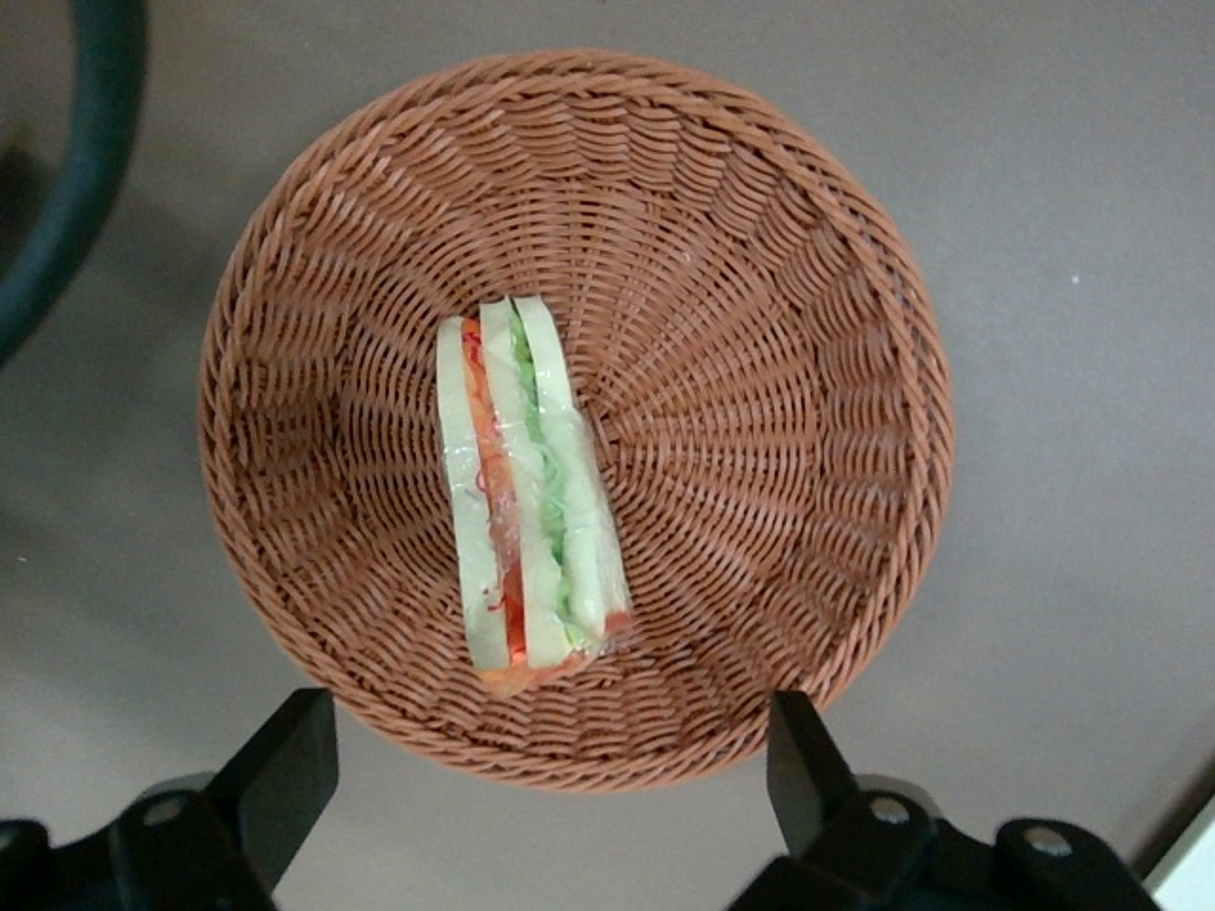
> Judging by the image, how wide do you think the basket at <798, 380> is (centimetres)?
28.7
